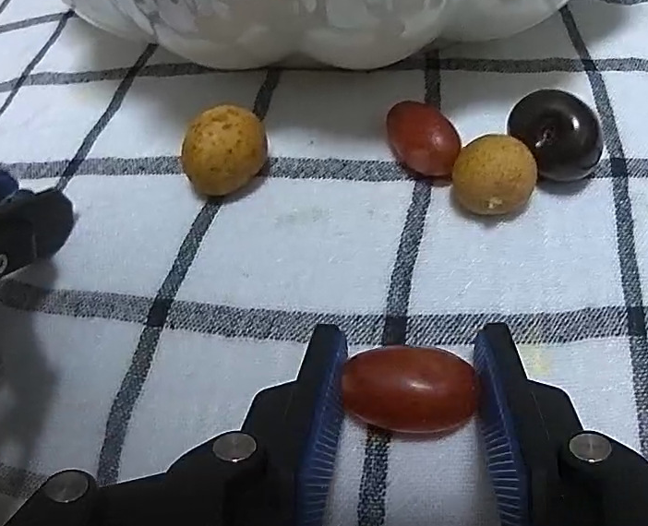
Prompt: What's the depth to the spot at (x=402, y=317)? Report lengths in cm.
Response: 14.0 centimeters

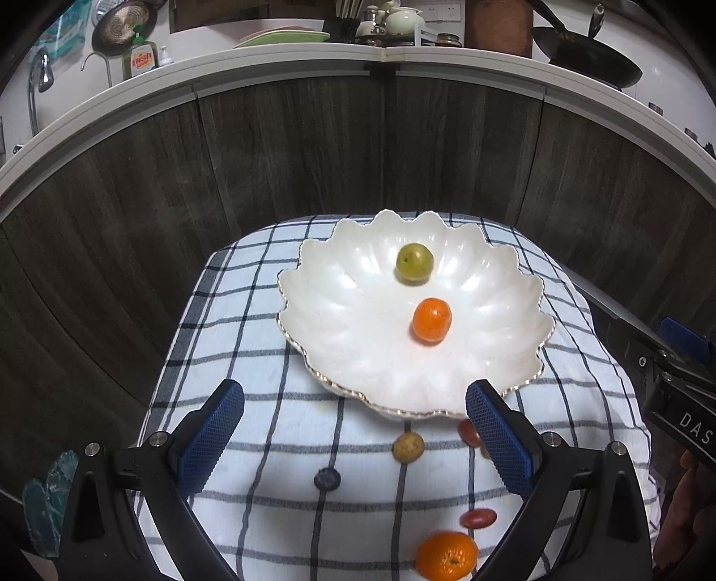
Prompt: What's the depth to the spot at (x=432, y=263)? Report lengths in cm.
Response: 32.9 centimeters

